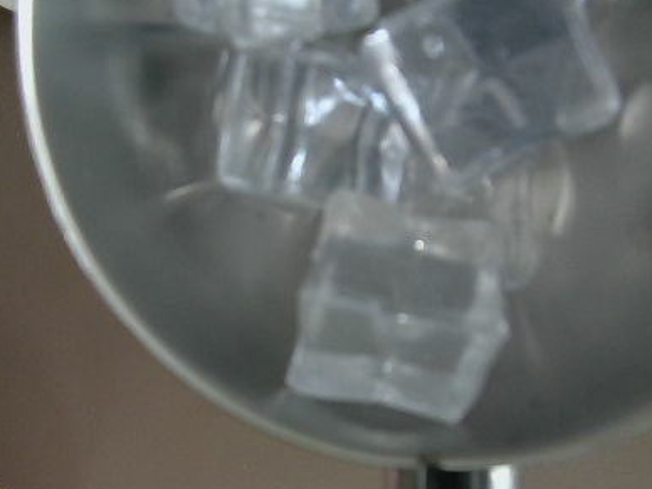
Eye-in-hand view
<question>Which lies at the greater depth: pixel (x=268, y=215) or pixel (x=425, y=420)?</question>
<answer>Pixel (x=268, y=215)</answer>
